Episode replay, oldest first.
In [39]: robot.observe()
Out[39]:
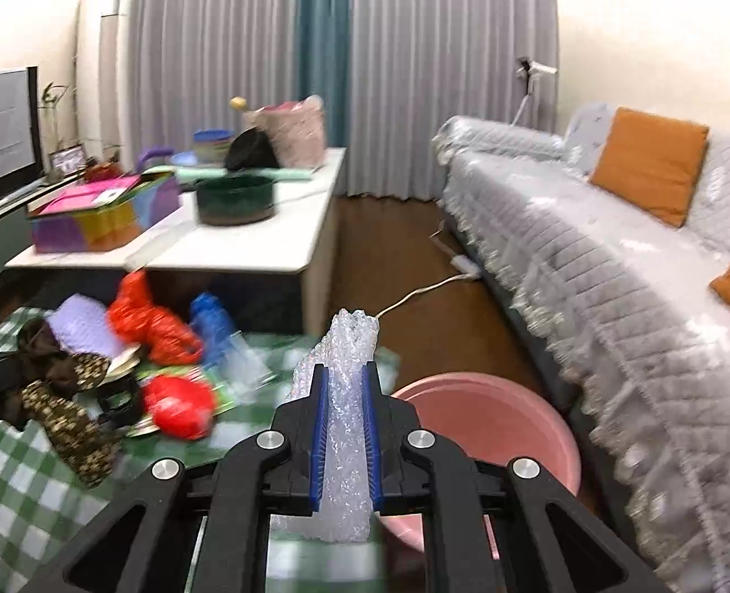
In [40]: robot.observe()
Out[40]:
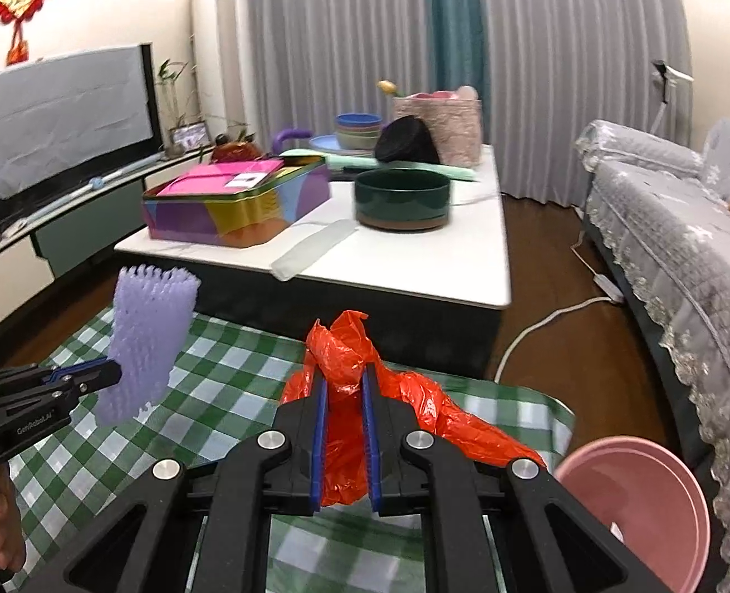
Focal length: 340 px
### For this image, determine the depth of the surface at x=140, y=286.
roughly 0.205m

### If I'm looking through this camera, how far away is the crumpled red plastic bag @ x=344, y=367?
roughly 0.114m

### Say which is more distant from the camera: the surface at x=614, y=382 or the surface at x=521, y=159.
the surface at x=521, y=159

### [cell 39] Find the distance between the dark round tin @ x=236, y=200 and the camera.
roughly 0.482m

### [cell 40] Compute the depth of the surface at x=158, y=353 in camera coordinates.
roughly 0.229m

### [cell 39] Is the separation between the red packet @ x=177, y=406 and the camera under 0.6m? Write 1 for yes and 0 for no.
1

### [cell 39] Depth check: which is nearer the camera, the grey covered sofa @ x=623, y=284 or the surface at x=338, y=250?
the grey covered sofa @ x=623, y=284

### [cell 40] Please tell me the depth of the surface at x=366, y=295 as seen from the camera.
roughly 0.342m

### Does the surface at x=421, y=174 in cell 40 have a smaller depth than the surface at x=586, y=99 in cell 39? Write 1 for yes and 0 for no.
1

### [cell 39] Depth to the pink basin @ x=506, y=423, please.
roughly 0.420m

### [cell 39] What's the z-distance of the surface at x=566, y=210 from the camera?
roughly 0.717m

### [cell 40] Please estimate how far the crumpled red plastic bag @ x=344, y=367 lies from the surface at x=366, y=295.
roughly 0.229m

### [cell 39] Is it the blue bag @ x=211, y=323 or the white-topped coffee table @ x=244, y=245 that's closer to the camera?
the blue bag

